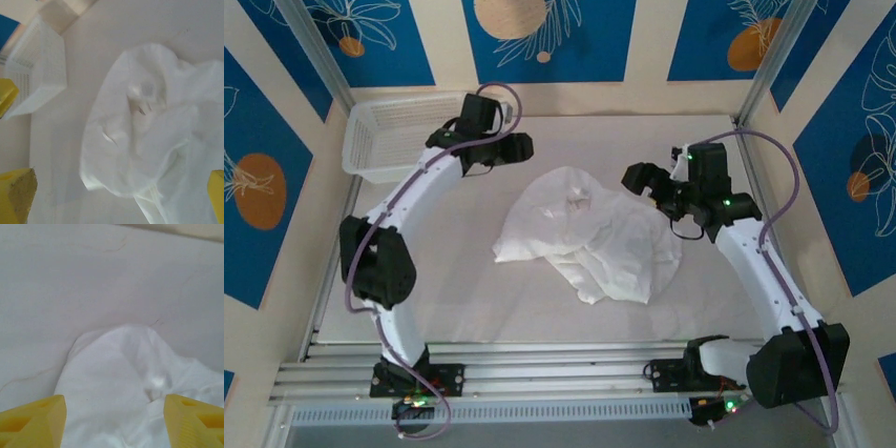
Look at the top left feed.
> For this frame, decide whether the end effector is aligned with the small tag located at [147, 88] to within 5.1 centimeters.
nope
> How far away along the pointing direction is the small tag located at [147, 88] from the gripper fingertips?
approximately 25.9 centimeters
